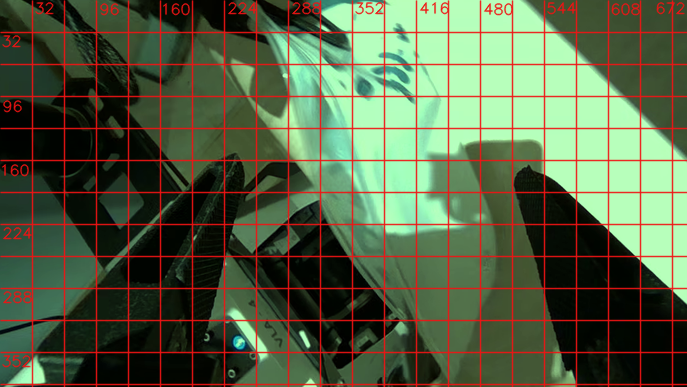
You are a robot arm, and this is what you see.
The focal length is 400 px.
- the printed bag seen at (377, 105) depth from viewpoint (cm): 20.4
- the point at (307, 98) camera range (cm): 18.9
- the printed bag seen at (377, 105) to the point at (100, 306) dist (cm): 16.2
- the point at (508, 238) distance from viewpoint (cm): 27.5
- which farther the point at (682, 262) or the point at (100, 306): point at (682, 262)
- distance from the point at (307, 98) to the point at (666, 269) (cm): 24.5
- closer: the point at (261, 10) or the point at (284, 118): point at (261, 10)
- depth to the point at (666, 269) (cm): 24.6
